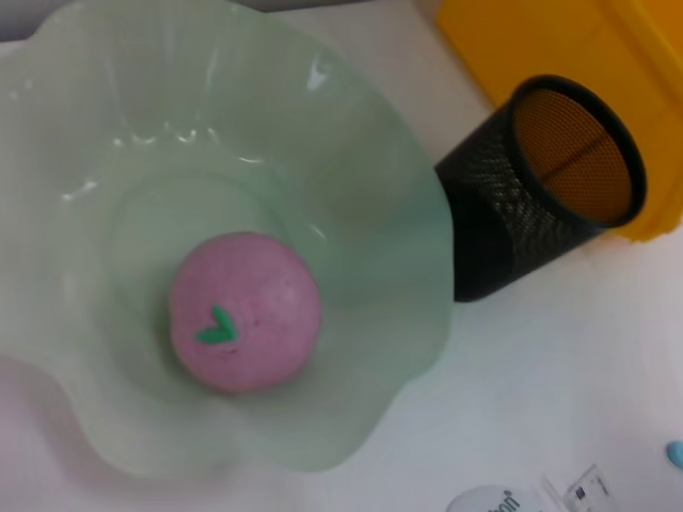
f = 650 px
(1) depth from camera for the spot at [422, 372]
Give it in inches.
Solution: 10.9 inches
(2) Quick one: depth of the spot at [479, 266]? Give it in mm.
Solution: 338 millimetres
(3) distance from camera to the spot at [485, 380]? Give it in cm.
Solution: 35.8 centimetres
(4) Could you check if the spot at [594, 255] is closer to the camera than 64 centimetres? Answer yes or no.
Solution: Yes
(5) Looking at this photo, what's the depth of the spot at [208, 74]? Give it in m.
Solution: 0.321 metres
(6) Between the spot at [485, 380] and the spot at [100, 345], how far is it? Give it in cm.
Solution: 20.1 centimetres
